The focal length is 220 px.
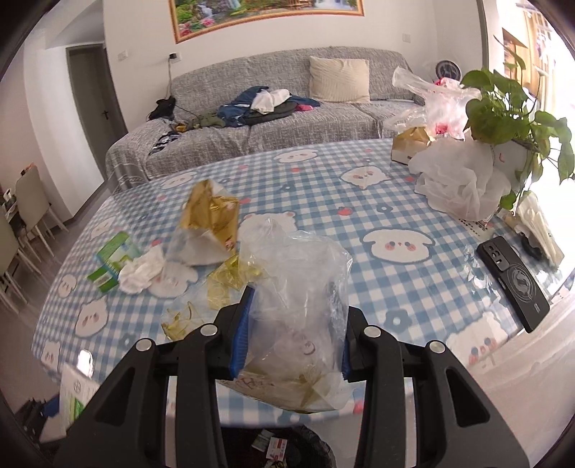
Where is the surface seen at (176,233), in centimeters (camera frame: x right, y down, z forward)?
(-21.5, -0.1, 37.1)

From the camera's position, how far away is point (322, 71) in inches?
48.48

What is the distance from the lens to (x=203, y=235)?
0.266m

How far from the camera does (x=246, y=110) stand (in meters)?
1.123

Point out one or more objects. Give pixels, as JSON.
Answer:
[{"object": "clear bag", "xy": [298, 306]}]

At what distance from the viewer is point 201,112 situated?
1351 mm

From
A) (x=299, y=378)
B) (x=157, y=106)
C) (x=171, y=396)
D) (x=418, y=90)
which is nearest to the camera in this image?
(x=299, y=378)

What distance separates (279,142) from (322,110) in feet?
1.225

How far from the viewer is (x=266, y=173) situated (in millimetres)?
494

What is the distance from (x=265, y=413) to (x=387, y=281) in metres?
0.202

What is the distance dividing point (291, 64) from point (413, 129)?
1340 mm

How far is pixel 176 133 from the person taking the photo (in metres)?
1.243

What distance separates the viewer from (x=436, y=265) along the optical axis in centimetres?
25.3

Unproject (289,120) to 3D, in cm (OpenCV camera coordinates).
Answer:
(-1.7, -57.7, 102.2)

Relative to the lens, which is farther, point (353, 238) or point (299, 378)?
point (353, 238)

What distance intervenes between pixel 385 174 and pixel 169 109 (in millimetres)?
1662

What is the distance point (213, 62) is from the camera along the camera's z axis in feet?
4.176

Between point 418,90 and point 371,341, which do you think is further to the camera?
point 418,90
